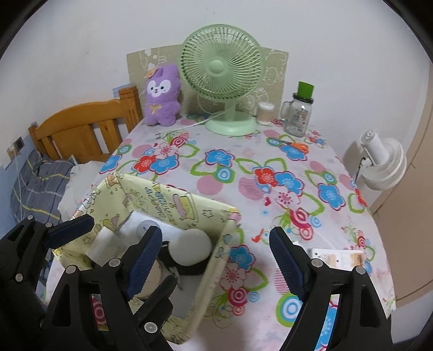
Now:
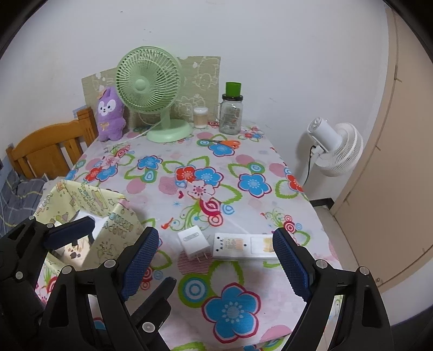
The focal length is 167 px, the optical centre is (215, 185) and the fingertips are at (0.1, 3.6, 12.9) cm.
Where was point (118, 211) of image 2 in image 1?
[231, 231]
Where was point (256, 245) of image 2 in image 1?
[345, 261]
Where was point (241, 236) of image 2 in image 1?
[333, 252]
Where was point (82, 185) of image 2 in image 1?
[154, 185]
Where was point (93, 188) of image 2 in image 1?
[175, 191]
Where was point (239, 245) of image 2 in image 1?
[333, 261]
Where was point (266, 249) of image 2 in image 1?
[353, 265]
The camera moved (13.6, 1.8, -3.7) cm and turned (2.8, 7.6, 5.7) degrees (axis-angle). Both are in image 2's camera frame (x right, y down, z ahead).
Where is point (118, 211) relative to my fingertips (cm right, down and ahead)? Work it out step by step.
In image 1: (231, 231)
Lens distortion: too large to triangulate
Estimated depth ~ 20.1 cm
Right of the camera ~ -13.4 cm
Down from the camera ~ 3.7 cm
Offset = (right, down, depth) - fingertips = (-13.4, 3.7, 20.1) - (0.1, 3.6, 12.9) = (-13.5, 0.1, 7.2) cm
Would closing now pinch that exact spot? no
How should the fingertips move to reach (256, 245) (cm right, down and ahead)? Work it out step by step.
In image 1: (345, 261)
Lens distortion: too large to triangulate
Estimated depth ~ 25.1 cm
Right of the camera ~ 6.6 cm
Down from the camera ~ 9.7 cm
Offset = (right, down, depth) - fingertips = (6.6, 9.7, 25.1) - (0.1, 3.6, 12.9) = (6.5, 6.1, 12.2) cm
Would closing now pinch that exact spot? no
